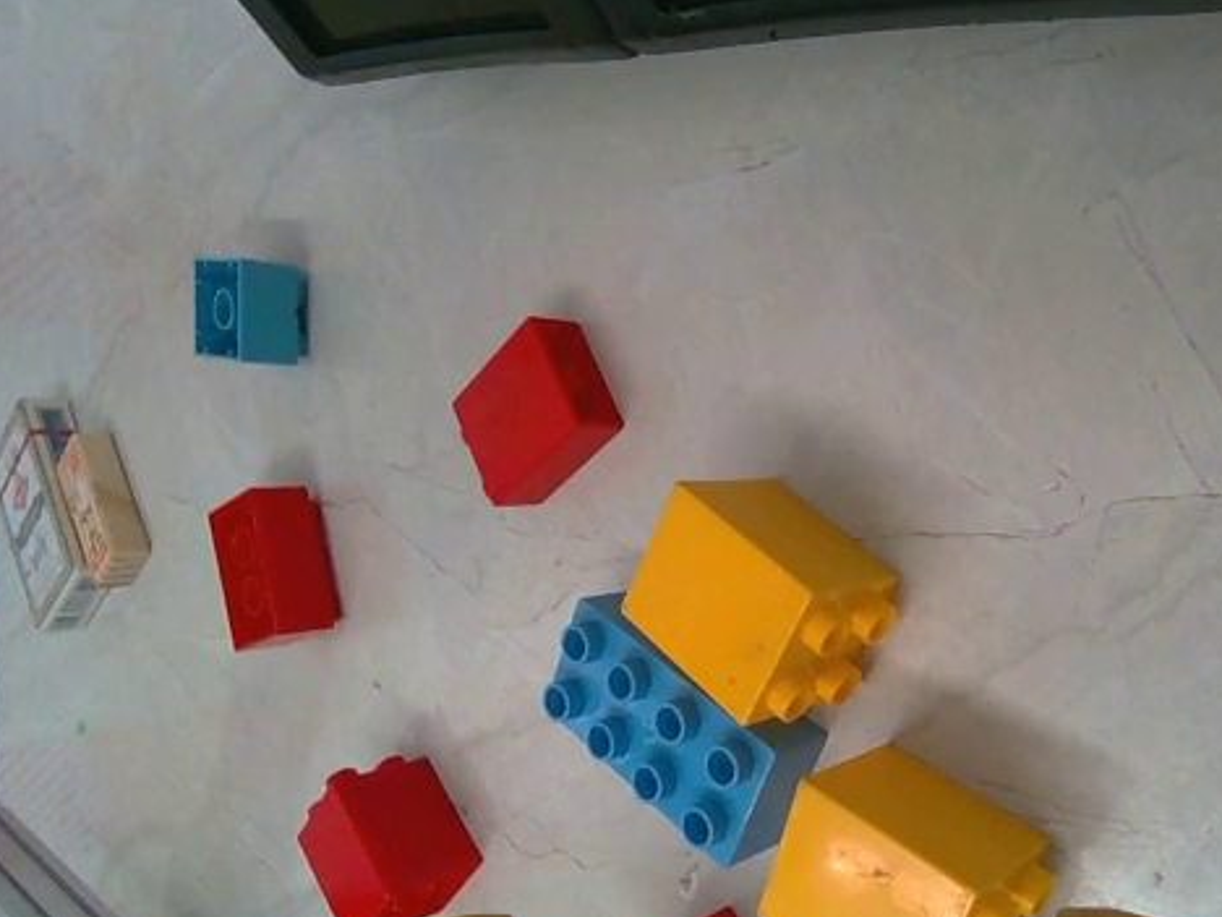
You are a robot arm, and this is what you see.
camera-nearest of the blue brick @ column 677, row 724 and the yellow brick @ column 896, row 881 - The yellow brick.
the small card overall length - 6.7 centimetres.
